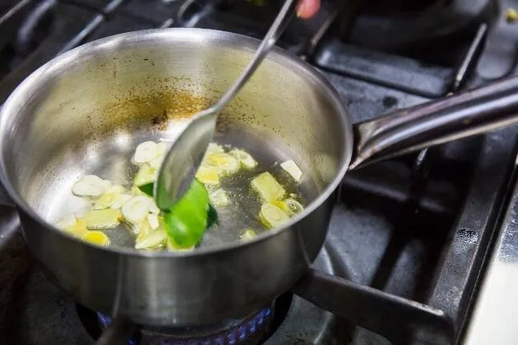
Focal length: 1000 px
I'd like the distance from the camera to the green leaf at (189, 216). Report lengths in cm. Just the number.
48.0
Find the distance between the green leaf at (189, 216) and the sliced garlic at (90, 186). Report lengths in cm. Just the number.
8.1
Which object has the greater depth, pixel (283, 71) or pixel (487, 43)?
pixel (487, 43)
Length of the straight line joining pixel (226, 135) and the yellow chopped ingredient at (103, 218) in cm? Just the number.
9.9
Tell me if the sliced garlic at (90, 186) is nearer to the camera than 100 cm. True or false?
true
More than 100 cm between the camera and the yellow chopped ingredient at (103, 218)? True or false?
false
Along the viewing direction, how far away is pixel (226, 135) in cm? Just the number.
57.8
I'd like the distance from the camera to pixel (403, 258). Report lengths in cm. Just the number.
51.0
